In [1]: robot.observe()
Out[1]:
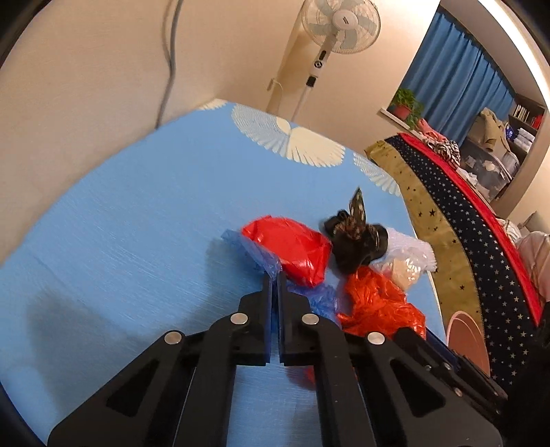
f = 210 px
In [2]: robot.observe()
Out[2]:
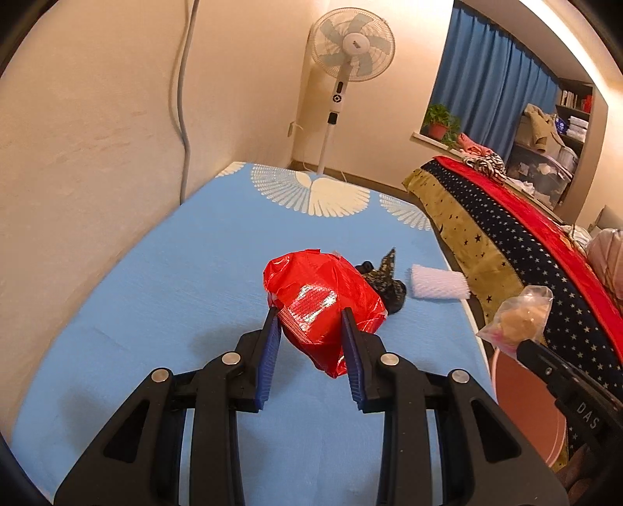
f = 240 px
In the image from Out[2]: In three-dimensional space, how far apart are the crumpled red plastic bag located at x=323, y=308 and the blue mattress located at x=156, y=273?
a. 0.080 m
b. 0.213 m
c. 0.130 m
b
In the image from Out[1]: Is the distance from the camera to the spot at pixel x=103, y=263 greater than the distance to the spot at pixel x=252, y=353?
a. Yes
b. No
a
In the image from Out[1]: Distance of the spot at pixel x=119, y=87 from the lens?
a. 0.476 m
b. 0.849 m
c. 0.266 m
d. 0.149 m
d
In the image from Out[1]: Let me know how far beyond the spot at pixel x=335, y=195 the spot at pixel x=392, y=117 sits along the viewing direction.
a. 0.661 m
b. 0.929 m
b
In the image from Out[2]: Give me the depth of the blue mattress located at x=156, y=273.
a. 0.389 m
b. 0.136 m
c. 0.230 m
c
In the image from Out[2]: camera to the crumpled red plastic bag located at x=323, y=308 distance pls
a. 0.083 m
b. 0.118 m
b
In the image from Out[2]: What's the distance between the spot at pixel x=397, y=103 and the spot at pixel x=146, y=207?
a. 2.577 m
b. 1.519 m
b
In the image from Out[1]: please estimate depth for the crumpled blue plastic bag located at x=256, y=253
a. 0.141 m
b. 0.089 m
a
